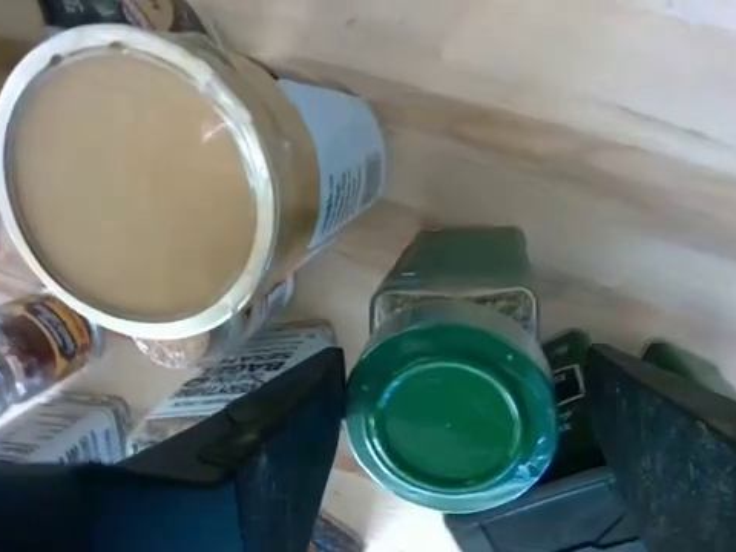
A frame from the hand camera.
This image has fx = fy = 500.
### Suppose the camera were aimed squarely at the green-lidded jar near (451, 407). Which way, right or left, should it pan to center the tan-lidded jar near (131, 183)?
left

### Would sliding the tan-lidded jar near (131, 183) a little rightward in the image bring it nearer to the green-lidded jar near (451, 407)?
yes

